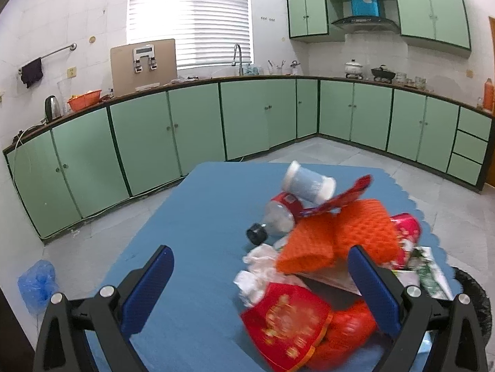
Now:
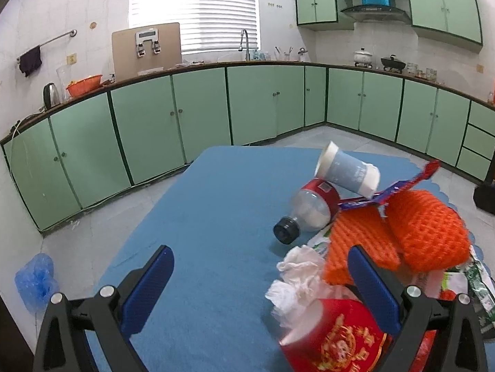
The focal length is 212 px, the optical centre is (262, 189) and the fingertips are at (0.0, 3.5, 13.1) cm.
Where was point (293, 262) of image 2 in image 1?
[255, 257]
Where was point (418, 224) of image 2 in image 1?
[351, 227]
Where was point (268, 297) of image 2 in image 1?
[236, 282]
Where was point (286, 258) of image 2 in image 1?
[251, 253]
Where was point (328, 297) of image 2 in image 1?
[281, 283]
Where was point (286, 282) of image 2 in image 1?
[250, 272]
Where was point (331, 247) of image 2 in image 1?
[286, 246]
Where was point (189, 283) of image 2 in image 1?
[179, 275]
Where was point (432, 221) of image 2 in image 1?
[363, 224]
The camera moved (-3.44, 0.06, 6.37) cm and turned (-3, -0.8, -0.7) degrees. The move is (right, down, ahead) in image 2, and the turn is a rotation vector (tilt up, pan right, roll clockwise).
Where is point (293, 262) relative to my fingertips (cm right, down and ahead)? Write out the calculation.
Same point in image 1: (255, 257)
Lens distortion: small
Corrected for the turn = (255, 257) rotated by (3, 0.8, 0.7) degrees = (257, 245)
Disparity in x = 257 − 293 = -36 px
Pixels from centre = 257 − 262 = -5 px
Depth = (focal length × move right − pixels from centre × move ahead) ÷ disparity = (212 × (-3.44) − (-5) × 6.37) ÷ (-36) = (-729.28 − (-31.85)) ÷ (-36) = -697.43 ÷ (-36) = 19.4 cm
Right of the camera ≈ 2.9 cm
Down from the camera ≈ 7.1 cm
Offset = (right, down, depth) − fingertips = (2.9, 7.1, 19.4) − (0.0, 3.5, 13.1) = (2.9, 3.6, 6.3) cm
Is that point where the fingertips would close? no
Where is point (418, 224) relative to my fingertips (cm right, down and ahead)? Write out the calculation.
Same point in image 1: (351, 227)
Lens distortion: too large to triangulate
Depth by eye ≈ 14.4 cm
Right of the camera ≈ 13.5 cm
Down from the camera ≈ 3.1 cm
Offset = (right, down, depth) − fingertips = (13.5, 3.1, 14.4) − (0.0, 3.5, 13.1) = (13.5, -0.4, 1.3) cm
Is that point where the fingertips would close? no
